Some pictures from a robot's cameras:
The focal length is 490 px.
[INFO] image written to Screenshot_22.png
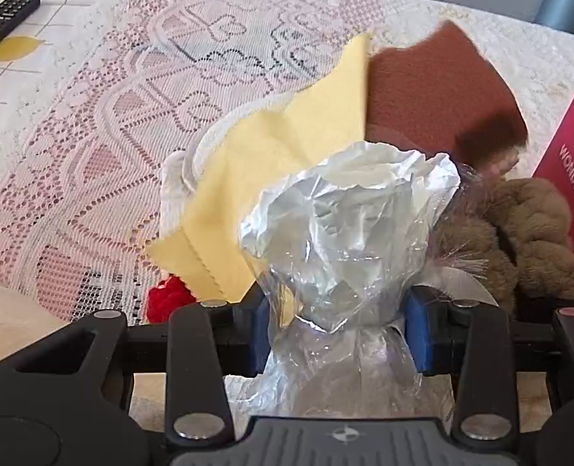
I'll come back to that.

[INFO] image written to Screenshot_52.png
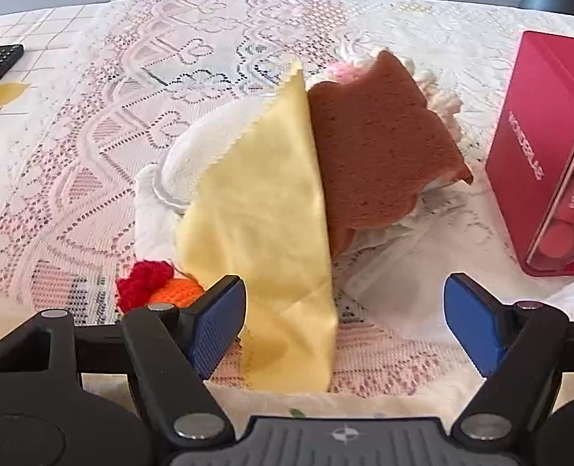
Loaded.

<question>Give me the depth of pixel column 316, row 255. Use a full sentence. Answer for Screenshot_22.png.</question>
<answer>From the lens, pixel column 316, row 255 is about 0.135 metres away.</answer>
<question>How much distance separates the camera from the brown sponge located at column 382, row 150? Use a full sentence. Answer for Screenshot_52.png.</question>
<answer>In camera coordinates, the brown sponge located at column 382, row 150 has a depth of 0.218 metres.</answer>
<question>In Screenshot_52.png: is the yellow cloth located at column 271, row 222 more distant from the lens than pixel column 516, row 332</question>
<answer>Yes.</answer>
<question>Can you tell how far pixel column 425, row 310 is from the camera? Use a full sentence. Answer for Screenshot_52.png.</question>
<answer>The camera is separated from pixel column 425, row 310 by 0.270 metres.</answer>
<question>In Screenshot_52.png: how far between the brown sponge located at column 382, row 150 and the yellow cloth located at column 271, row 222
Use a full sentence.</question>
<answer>From the brown sponge located at column 382, row 150 to the yellow cloth located at column 271, row 222 it is 0.065 metres.</answer>
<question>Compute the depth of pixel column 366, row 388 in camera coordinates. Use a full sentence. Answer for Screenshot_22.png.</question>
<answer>Pixel column 366, row 388 has a depth from the camera of 0.129 metres.</answer>
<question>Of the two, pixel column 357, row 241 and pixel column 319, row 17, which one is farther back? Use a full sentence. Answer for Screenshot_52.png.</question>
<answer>Checking pixel column 357, row 241 against pixel column 319, row 17, the farther from the camera turns out to be pixel column 319, row 17.</answer>
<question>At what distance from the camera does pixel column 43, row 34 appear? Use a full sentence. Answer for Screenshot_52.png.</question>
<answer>Pixel column 43, row 34 appears at a camera distance of 0.533 metres.</answer>
